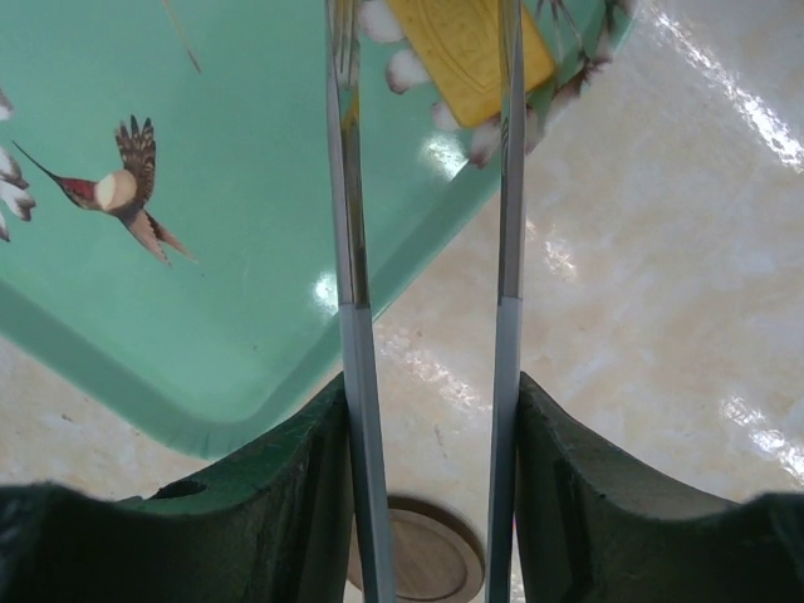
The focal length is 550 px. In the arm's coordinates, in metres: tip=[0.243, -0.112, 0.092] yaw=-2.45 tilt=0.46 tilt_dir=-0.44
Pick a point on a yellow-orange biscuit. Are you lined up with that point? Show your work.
Yellow-orange biscuit: at (449, 25)
Spot straight below the gripper: (480, 271)
Error right in the image ≈ -0.010 m
Error up in the image ≈ 0.089 m
Image right, in the arm's axes = (cos(yaw), sin(yaw)) = (cos(-2.45), sin(-2.45)) = (-0.770, -0.638)
Image up, in the arm's axes = (-sin(yaw), cos(yaw)) = (0.638, -0.770)
Move = error right · image right + error up · image up = -0.010 · (-0.770, -0.638) + 0.089 · (0.638, -0.770) = (0.064, -0.062) m
Goal = tip + move = (0.243, -0.112) + (0.064, -0.062) = (0.307, -0.174) m
Distance to move = √(0.064² + (-0.062)²) = 0.089 m
Lined up (within 0.02 m)? 0.089 ≥ 0.02, so no
